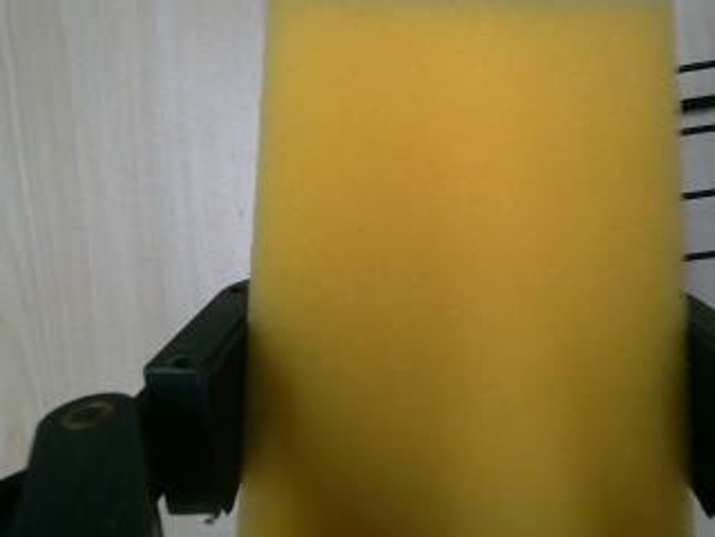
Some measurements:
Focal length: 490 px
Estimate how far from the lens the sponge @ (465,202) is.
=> The distance between the lens and the sponge @ (465,202) is 63 mm.
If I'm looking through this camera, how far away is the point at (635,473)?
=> Looking through the camera, the point at (635,473) is about 60 mm away.
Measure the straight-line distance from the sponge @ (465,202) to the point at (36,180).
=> A straight line from the sponge @ (465,202) to the point at (36,180) would be 203 mm long.
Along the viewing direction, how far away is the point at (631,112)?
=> The z-distance from the camera to the point at (631,112) is 63 mm.
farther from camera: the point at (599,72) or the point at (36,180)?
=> Ranking the point at (599,72) and the point at (36,180) by depth, the farther comes out as the point at (36,180).
